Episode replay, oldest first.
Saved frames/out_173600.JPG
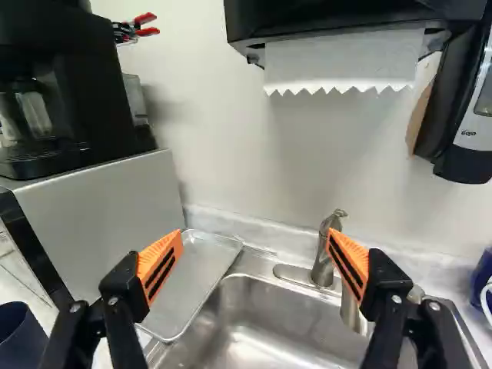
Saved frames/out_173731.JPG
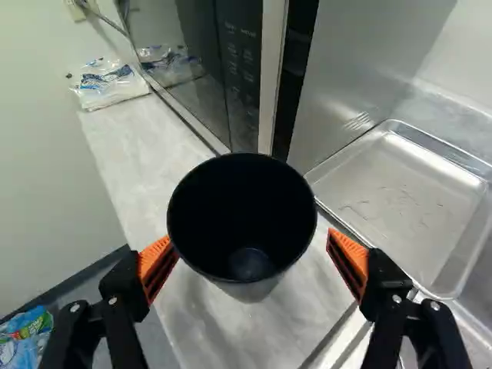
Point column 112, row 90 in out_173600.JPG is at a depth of 16.3 in.
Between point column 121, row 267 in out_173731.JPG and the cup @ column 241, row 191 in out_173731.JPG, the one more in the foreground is point column 121, row 267 in out_173731.JPG.
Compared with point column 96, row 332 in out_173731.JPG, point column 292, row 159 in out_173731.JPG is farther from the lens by 5.4 in.
